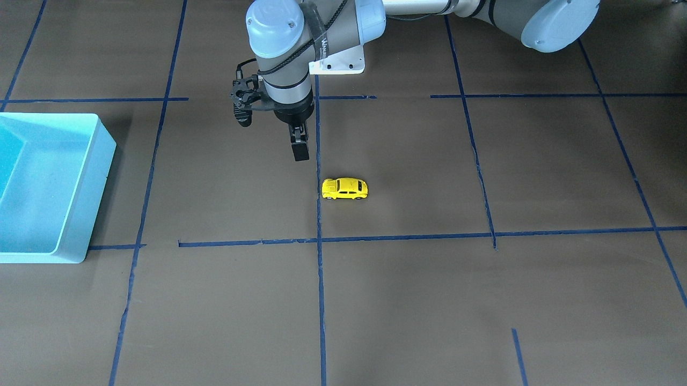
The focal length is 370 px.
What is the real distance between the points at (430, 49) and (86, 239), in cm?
99.9
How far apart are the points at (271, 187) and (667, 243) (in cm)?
94.4
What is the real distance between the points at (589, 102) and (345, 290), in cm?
85.1
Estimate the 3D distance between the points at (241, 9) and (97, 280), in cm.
84.2
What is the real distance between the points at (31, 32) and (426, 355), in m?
1.330
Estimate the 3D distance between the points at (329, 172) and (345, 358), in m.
0.417
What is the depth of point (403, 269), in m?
0.814
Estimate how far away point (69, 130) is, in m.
0.874
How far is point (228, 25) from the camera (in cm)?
108.7
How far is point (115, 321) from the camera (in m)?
0.748
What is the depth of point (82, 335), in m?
0.733
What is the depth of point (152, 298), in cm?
76.9
